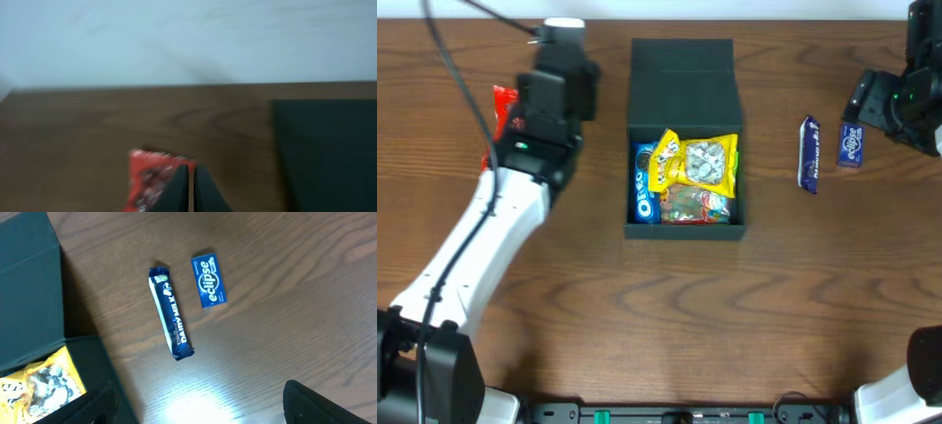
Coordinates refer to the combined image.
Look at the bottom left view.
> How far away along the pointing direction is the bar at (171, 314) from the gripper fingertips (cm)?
Around 21.1 centimeters
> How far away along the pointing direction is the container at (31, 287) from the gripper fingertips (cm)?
Around 23.5 centimeters
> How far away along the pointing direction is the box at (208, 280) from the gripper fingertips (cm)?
Around 23.0 centimeters
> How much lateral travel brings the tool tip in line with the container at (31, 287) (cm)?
Left 26.2 centimeters
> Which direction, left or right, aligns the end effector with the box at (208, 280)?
Right
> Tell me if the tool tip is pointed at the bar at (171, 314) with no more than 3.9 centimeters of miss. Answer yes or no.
No
